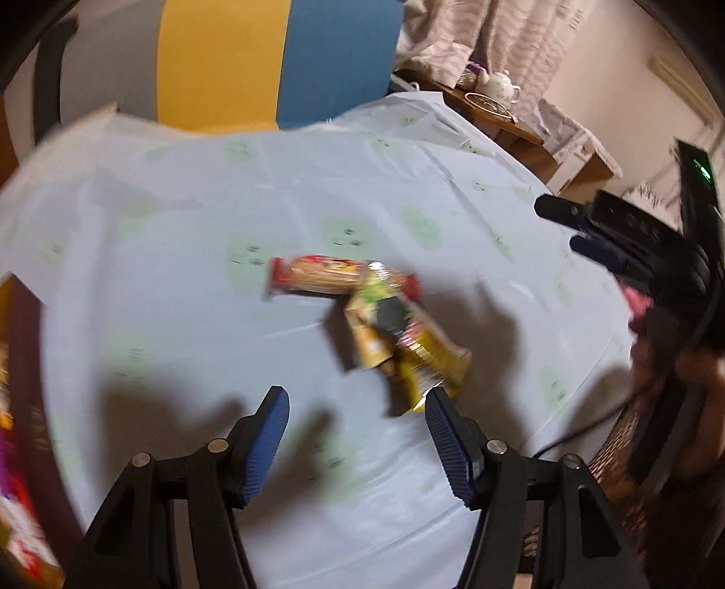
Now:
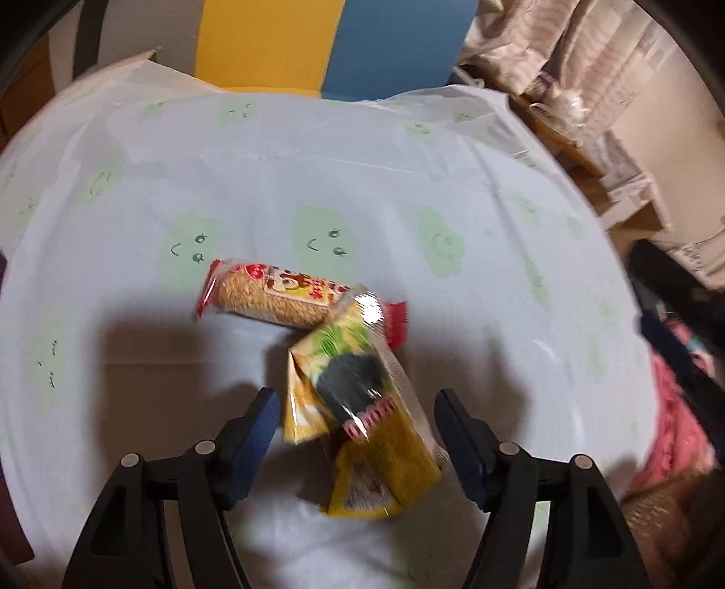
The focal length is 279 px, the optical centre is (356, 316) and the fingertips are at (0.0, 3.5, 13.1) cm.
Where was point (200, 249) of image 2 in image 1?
[255, 256]
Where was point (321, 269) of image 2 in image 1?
[348, 256]
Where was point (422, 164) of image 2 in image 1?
[393, 172]
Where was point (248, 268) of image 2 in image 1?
[307, 257]
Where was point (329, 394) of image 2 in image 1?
[383, 326]
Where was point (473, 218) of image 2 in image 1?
[439, 204]
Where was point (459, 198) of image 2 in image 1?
[426, 191]
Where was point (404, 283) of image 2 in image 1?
[405, 257]
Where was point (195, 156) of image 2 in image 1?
[222, 191]
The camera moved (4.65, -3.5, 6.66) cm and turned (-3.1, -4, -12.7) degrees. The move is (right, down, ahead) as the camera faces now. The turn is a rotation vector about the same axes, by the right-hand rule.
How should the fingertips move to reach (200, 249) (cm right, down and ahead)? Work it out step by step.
Same point in image 1: (255, 256)
Lens distortion: too large to triangulate
Estimated depth ≈ 15.6 cm
Right of the camera ≈ -10.1 cm
Down from the camera ≈ -4.3 cm
Offset = (right, down, depth) − fingertips = (-10.1, -4.3, 15.6) − (0.0, 3.5, 13.1) = (-10.1, -7.8, 2.5) cm
Is that point where the fingertips would close? no
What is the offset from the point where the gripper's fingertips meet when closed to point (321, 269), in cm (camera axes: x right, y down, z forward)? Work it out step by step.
Same point in image 1: (348, 256)
Lens distortion: small
Corrected for the turn = (348, 256) rotated by (3.1, 4, 12.7) degrees = (383, 242)
Parallax in x = 383 − 321 = 62 px
Pixels from centre = 383 − 356 = 27 px
Depth = (focal length × move right − pixels from centre × move ahead) / parallax = (279 × 4.65 − 27 × 6.66) / 62 = (1297.35 − 179.82) / 62 = 1117.53 / 62 = 18.0 cm
Right of the camera = (x − centre x) × depth / focal length = (321 − 356) × 18.0 / 279 = -2.3 cm
Down from the camera = (y − centre y) × depth / focal length = (269 − 316) × 18.0 / 279 = -3.0 cm
Offset = (right, down, depth) − fingertips = (-2.3, -3.0, 18.0) − (0.0, 3.5, 13.1) = (-2.3, -6.5, 4.9) cm
Is that point where the fingertips would close? no
